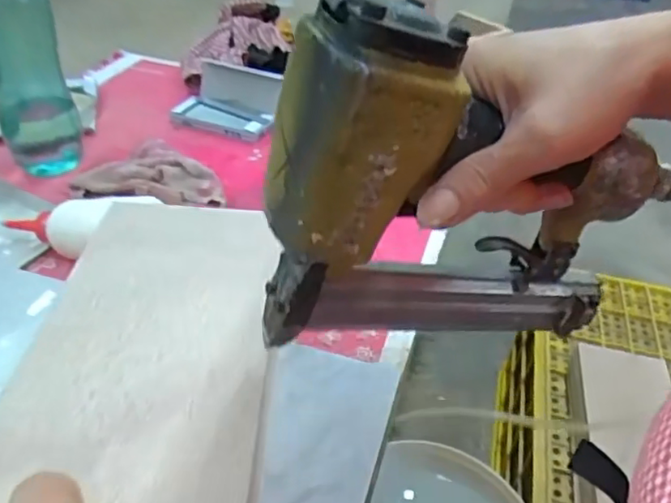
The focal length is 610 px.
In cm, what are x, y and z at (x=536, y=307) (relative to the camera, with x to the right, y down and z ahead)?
(11.9, 3.3, 35.8)

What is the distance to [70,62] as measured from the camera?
107.0cm

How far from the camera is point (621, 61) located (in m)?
0.248

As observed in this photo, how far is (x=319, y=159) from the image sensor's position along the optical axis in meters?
0.223

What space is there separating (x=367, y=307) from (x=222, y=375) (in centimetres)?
8.1

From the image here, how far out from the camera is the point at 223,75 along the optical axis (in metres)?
0.792

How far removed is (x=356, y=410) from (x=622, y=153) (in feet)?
0.754

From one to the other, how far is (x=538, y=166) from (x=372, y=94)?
0.083 meters

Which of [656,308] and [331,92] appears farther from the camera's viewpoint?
[656,308]

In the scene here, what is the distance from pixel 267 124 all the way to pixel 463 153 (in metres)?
0.521

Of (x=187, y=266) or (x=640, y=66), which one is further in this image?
(x=187, y=266)

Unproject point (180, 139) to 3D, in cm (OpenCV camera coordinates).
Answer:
(-19.1, -13.8, 74.7)

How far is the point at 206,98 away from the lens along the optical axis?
79.1 centimetres

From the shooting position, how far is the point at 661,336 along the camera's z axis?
106.8 centimetres

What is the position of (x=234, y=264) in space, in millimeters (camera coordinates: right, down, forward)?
(-64, 8, 383)

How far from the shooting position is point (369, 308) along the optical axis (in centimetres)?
30.4

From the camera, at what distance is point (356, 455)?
383 millimetres

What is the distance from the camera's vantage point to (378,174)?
23.0cm

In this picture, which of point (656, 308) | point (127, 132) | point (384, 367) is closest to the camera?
point (384, 367)

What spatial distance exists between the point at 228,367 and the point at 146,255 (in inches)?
4.31

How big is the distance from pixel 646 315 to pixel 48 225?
3.322 ft

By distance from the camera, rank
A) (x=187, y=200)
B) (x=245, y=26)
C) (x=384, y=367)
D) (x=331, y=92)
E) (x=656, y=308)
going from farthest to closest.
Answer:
(x=656, y=308), (x=245, y=26), (x=187, y=200), (x=384, y=367), (x=331, y=92)
